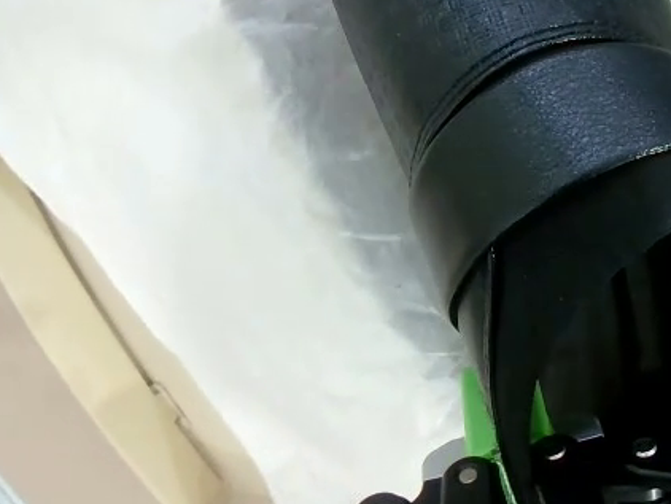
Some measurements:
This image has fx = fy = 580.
Order the point at (104,492) and the point at (48,126) by distance to the camera: which is closest?
The point at (48,126)
Is the point at (323,306) nearer the camera than the point at (306,452) is?
Yes
Which is closest to the camera between the point at (89,333) and the point at (263,91)?
The point at (263,91)
Based on this photo, what's the distance between the point at (306,452) and the point at (104,492) in mm?
242 millimetres
Need depth of the point at (170,77) from the camera. Report lengths in mm.
190 millimetres
Estimate the real-world distance between the point at (263,91) and the point at (170,77). Report lengths in mm.
37 millimetres
What's the length of the vector from the point at (323,306) to the point at (89,333) in mm?
188 millimetres
